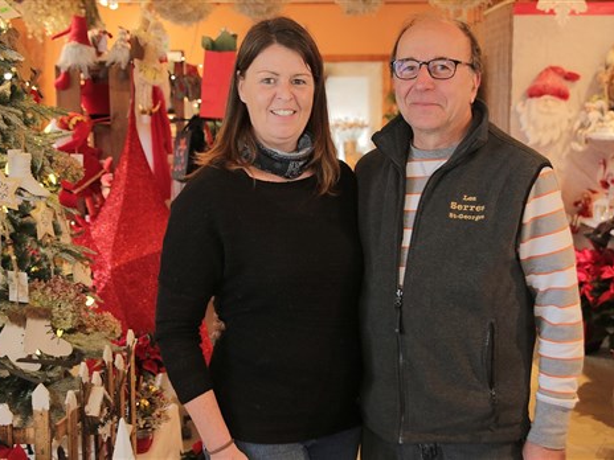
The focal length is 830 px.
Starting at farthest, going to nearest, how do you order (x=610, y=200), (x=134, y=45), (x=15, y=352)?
(x=610, y=200), (x=134, y=45), (x=15, y=352)

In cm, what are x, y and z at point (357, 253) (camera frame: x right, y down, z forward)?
(11, 5, 173)

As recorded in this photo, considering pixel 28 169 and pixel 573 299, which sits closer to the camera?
pixel 573 299

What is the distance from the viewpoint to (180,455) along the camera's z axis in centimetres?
317

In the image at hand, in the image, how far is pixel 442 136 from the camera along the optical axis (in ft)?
5.61

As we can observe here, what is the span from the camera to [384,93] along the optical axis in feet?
31.5

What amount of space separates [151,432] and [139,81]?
1.93 m

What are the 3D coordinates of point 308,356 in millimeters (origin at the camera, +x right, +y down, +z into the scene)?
(4, 256, 1672)

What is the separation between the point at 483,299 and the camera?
5.29 ft

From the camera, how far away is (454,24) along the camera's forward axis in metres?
1.71

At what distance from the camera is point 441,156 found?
1718mm

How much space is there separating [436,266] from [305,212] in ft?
0.93

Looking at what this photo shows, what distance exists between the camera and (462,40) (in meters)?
1.69

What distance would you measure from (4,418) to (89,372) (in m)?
0.51

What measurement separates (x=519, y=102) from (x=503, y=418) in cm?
425

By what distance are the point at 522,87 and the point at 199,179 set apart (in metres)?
4.37

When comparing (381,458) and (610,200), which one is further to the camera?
(610,200)

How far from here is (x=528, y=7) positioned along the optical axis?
5527mm

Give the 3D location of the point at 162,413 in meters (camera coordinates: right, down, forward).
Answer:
(-0.53, 0.66, 2.98)

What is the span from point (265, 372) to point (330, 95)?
8.13 meters

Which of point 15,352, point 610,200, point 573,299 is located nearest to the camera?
point 573,299

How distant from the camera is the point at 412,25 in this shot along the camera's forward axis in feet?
5.67
